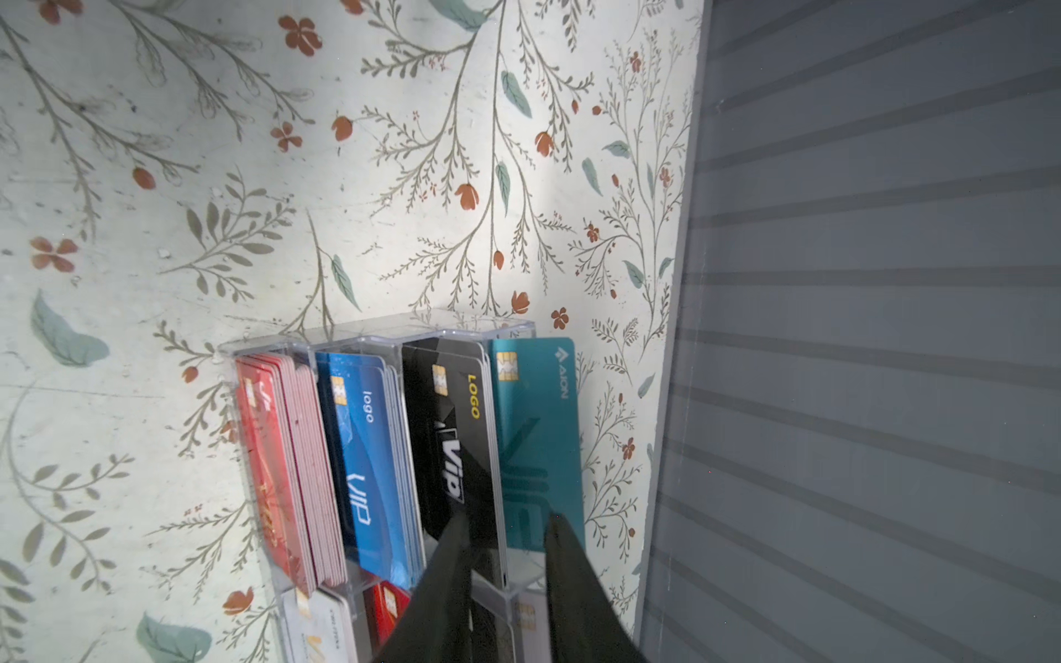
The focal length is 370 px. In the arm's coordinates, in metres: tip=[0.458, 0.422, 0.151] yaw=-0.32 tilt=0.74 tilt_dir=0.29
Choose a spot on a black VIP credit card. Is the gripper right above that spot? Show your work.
Black VIP credit card: at (447, 406)
Spot straight below the gripper: (416, 458)
Error right in the image: about 0.012 m
Error up in the image: about 0.017 m
Image right, in the arm's axes = (cos(yaw), sin(yaw)) = (cos(-0.32), sin(-0.32)) = (0.949, -0.315)
Image up, in the arm's axes = (-sin(yaw), cos(yaw)) = (0.315, 0.949)
Move = error right * image right + error up * image up = 0.012 * (0.949, -0.315) + 0.017 * (0.315, 0.949) = (0.017, 0.012) m
Target = tip + move = (0.458, 0.422) + (0.017, 0.012) = (0.475, 0.434) m
Distance to move = sqrt(0.017^2 + 0.012^2) = 0.021 m
Lined up (within 0.02 m)? 0.021 >= 0.02, so no
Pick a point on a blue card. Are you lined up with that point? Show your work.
Blue card: at (536, 399)
Spot straight below the gripper: (416, 458)
Error right in the image: about 0.040 m
Error up in the image: about 0.020 m
Image right, in the arm's axes = (cos(yaw), sin(yaw)) = (cos(-0.32), sin(-0.32)) = (0.949, -0.315)
Image up, in the arm's axes = (-sin(yaw), cos(yaw)) = (0.315, 0.949)
Move = error right * image right + error up * image up = 0.040 * (0.949, -0.315) + 0.020 * (0.315, 0.949) = (0.044, 0.006) m
Target = tip + move = (0.458, 0.422) + (0.044, 0.006) = (0.502, 0.428) m
Distance to move = sqrt(0.044^2 + 0.006^2) = 0.044 m
Lined up (within 0.02 m)? 0.044 >= 0.02, so no
